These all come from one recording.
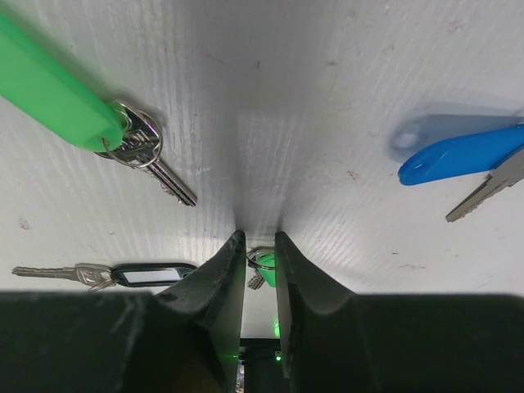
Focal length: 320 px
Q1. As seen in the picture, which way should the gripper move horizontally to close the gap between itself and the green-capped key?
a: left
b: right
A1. a

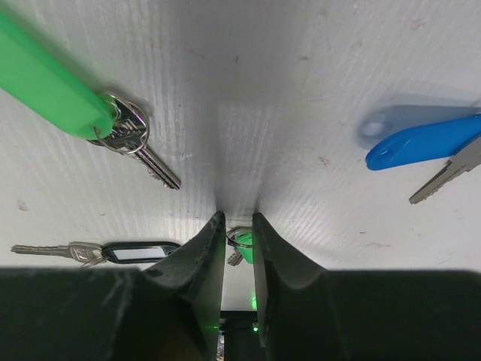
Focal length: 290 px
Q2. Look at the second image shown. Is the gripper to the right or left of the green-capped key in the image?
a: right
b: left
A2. a

